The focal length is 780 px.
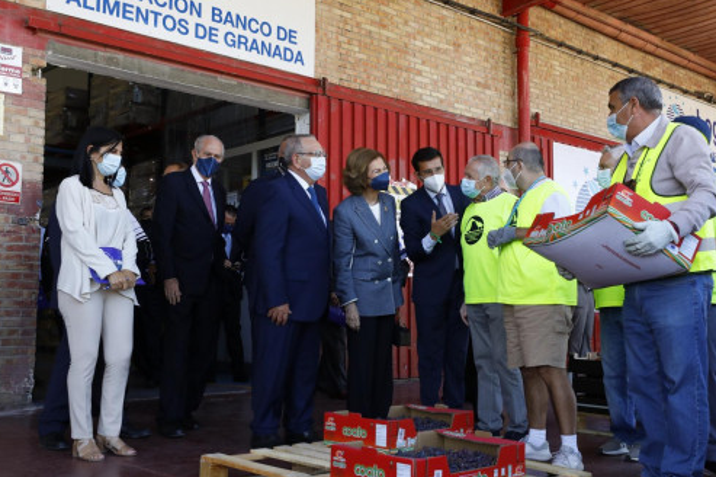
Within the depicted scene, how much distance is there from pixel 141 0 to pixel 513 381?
15.3 ft

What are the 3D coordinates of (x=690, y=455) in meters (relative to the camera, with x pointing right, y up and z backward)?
(1.36, -0.89, -3.21)

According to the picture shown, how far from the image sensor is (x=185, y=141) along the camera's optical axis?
11.3 meters

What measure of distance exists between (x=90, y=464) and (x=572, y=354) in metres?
3.85

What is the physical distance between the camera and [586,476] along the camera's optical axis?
347 cm

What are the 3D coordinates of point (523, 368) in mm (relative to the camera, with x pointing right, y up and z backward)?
(919, -721, -4359)

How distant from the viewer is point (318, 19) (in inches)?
328

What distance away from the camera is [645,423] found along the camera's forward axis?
11.4 feet

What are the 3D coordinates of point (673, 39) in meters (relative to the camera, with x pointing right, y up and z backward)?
(5.31, 3.34, -13.18)

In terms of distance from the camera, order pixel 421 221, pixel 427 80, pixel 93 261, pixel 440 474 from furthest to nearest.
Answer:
1. pixel 427 80
2. pixel 421 221
3. pixel 93 261
4. pixel 440 474

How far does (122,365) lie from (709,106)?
13.2 meters

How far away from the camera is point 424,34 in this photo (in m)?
9.43

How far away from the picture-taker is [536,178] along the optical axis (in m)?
4.53

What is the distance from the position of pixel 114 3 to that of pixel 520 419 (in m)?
4.84

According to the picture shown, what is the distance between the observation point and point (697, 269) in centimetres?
325

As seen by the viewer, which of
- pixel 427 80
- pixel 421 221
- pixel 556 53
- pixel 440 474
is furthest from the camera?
pixel 556 53

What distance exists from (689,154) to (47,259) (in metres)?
4.80

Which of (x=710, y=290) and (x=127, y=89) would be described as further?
(x=127, y=89)

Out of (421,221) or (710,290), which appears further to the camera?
(421,221)

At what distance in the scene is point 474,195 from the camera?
496 centimetres

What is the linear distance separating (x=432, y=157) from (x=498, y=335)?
132 centimetres

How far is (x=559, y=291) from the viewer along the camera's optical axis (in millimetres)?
4233

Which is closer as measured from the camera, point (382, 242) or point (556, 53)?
point (382, 242)
